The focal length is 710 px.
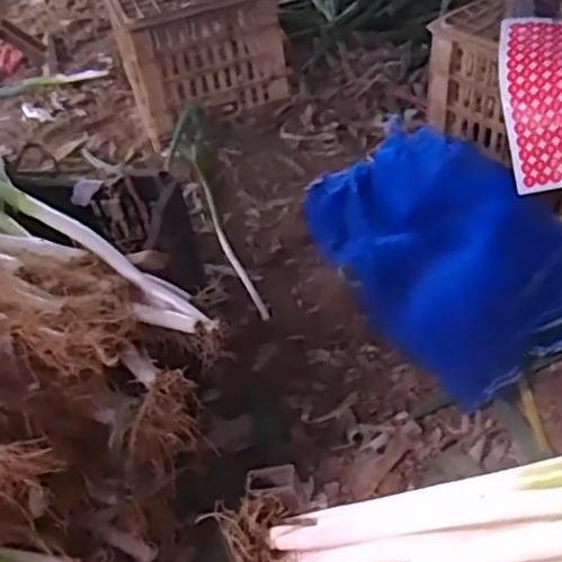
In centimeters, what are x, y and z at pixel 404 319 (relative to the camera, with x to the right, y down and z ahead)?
(19.9, 6.1, 114.1)

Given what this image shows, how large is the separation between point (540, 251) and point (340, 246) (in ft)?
1.087

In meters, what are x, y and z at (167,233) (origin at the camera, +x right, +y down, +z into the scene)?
(-0.166, -0.069, 1.049)

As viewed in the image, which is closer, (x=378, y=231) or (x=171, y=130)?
(x=378, y=231)

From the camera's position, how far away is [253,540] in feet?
1.970

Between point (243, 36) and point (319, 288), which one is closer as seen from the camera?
point (319, 288)

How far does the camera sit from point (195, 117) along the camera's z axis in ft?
5.195

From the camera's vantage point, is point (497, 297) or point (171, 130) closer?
point (497, 297)

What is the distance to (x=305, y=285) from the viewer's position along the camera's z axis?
1266 millimetres

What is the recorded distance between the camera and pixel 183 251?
1.093 m

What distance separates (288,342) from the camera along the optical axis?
3.676ft

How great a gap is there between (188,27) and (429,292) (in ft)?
2.427

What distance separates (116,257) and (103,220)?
11.01 inches

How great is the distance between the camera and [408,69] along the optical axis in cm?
164.7

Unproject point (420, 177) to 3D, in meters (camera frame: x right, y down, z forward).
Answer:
(0.239, -0.177, 1.207)

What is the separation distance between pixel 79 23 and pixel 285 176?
106.3 centimetres

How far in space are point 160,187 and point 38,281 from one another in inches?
11.82

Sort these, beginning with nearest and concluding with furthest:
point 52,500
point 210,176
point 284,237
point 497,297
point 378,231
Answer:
1. point 52,500
2. point 497,297
3. point 378,231
4. point 284,237
5. point 210,176

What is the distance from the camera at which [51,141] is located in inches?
66.57

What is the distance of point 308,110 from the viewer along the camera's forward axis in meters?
1.557

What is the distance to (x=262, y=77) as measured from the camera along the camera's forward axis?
5.148 feet

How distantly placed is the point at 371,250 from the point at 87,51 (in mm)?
1270

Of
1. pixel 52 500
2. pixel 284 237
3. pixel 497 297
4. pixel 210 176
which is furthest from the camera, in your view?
pixel 210 176
